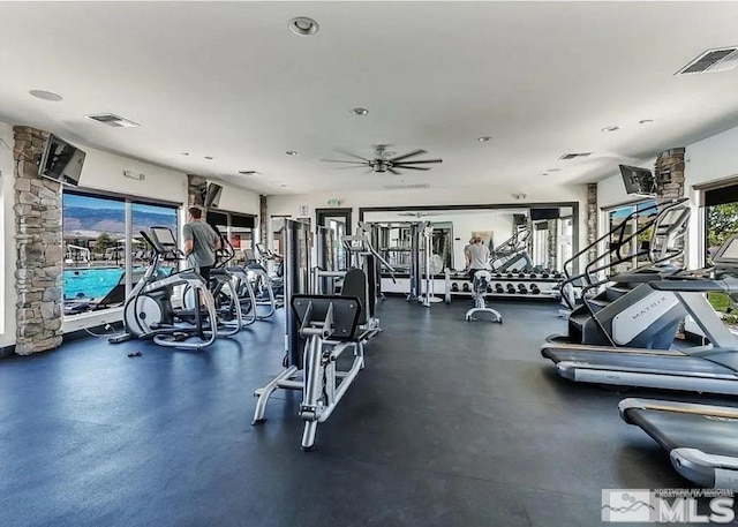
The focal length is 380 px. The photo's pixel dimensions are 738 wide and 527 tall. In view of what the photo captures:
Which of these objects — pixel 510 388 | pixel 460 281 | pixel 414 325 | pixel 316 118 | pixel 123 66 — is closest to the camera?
pixel 123 66

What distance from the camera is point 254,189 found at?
9.17 m

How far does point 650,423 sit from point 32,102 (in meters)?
5.65

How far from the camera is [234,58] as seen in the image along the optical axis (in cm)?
281

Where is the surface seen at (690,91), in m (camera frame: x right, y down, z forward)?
(2.88, -1.54, 3.45)

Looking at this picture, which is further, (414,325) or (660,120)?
(414,325)

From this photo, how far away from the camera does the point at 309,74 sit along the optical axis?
3.08 metres

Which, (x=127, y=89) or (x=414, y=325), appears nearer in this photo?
(x=127, y=89)

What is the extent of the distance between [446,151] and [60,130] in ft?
16.0

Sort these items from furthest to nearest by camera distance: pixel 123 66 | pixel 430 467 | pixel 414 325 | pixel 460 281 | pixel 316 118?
1. pixel 460 281
2. pixel 414 325
3. pixel 316 118
4. pixel 123 66
5. pixel 430 467

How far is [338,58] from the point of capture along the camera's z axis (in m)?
2.82

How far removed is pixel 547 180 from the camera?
311 inches

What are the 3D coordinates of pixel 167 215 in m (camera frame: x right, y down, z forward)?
(-3.70, -0.89, 7.09)

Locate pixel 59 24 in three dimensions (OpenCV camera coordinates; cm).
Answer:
(-191, -147, 238)

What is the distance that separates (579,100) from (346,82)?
222cm

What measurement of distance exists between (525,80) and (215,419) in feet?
11.9

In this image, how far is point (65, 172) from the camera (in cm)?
466

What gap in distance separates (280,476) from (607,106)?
4257 millimetres

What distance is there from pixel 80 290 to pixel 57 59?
3937 mm

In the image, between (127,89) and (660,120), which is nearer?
(127,89)

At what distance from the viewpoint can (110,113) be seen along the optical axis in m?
3.95

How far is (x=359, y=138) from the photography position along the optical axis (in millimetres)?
4922

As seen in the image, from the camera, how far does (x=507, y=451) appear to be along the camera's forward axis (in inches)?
93.3
